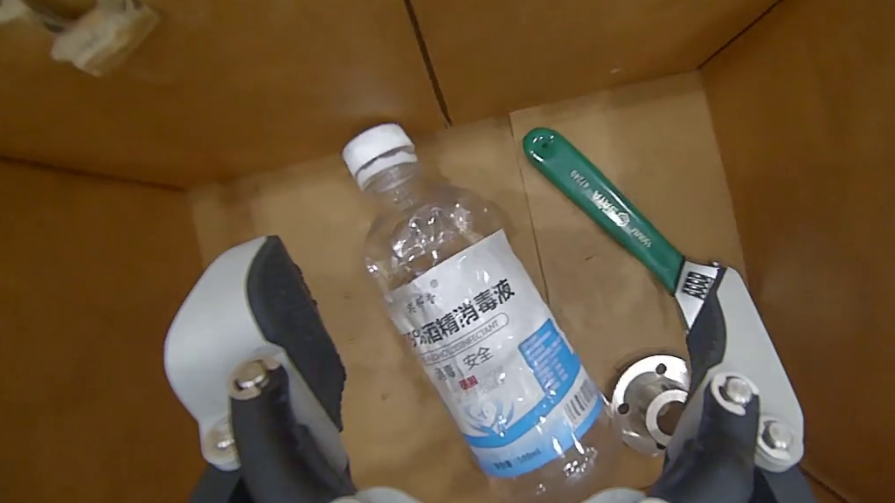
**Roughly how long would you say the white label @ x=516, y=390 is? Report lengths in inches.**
3.5 inches.

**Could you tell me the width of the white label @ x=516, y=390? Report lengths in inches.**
2.2 inches.

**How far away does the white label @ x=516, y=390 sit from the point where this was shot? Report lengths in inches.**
6.4 inches.

